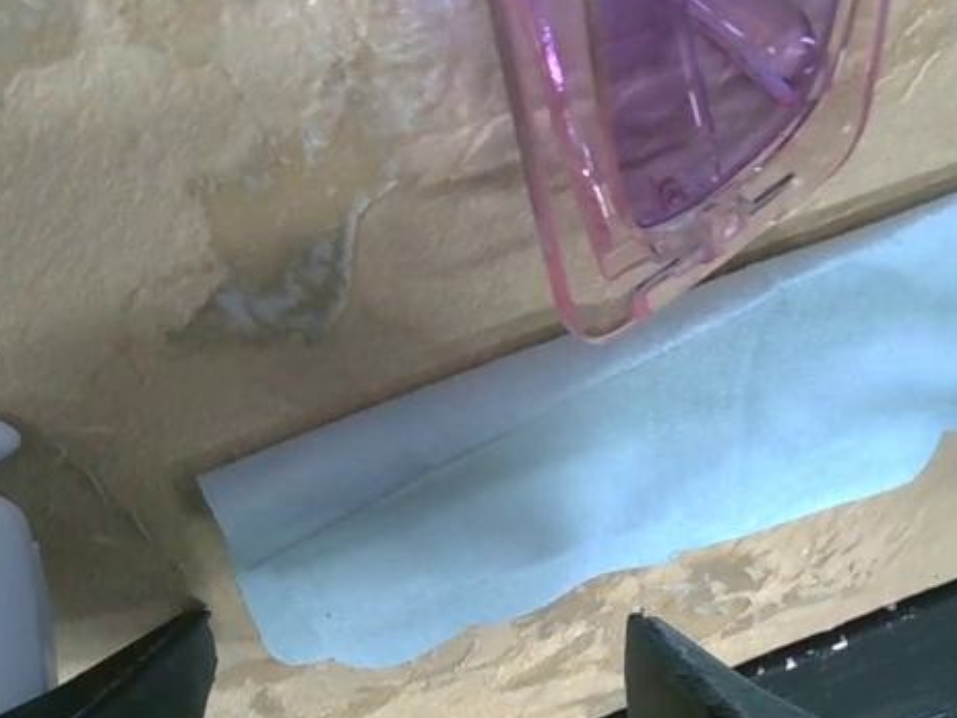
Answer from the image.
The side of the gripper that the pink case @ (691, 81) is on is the right.
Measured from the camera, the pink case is 10.8 cm away.
